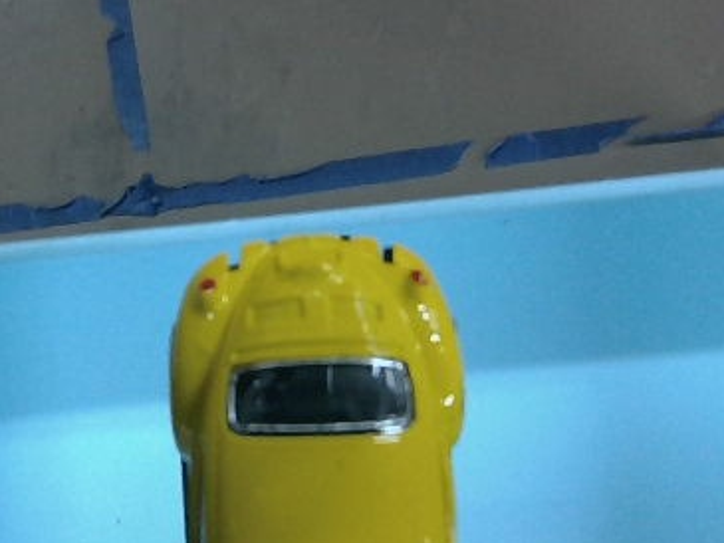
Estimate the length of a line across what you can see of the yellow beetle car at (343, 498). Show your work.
Actual span ≈ 4.1 cm
Edges: (185, 501), (452, 497)
Span in the image = sqrt((452 - 185)^2 + (501 - 497)^2) = 267 px
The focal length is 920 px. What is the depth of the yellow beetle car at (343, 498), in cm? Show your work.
Distance = focal length * actual span / span in the image = 920 * 4.1 / 267 = 14.1 cm
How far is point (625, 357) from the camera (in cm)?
32.3
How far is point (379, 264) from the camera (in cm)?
14.5
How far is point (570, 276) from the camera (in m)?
0.32
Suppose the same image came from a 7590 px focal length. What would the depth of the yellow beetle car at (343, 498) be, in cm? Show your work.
Distance = focal length * actual span / span in the image = 7590 * 4.1 / 267 = 116.6 cm
